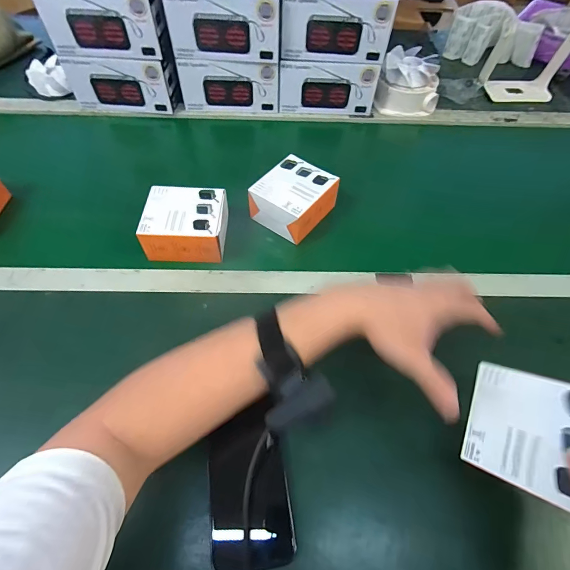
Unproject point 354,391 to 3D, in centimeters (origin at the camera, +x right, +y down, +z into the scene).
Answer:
(7.9, 12.1, 39.8)

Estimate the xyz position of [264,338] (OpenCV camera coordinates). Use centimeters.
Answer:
(-1.8, 4.7, 30.8)

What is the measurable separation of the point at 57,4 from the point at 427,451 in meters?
0.84

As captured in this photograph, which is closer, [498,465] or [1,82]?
[498,465]

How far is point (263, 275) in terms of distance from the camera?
503mm

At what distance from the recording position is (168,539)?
1.086 feet

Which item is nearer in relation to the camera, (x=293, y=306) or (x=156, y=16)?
(x=293, y=306)

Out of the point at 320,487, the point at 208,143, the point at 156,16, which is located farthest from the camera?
the point at 208,143

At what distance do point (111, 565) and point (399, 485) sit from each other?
0.28 meters

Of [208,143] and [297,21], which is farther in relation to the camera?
[208,143]

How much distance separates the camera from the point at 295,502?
35.8 centimetres

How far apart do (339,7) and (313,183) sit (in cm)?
30.9

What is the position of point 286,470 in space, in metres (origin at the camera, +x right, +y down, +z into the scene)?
(0.002, 0.196, 0.370)

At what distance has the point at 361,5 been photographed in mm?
577

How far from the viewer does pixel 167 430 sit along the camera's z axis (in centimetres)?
29.4

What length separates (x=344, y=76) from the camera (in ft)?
2.20

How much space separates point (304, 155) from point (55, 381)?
67.4 cm

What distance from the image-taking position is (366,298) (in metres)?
0.33

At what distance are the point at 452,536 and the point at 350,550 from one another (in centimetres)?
10.0

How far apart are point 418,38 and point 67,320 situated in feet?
3.43

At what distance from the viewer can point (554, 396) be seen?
292mm

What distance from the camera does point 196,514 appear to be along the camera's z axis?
0.34 meters

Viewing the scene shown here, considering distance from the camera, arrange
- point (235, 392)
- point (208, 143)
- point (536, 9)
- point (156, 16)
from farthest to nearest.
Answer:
point (536, 9) → point (208, 143) → point (156, 16) → point (235, 392)
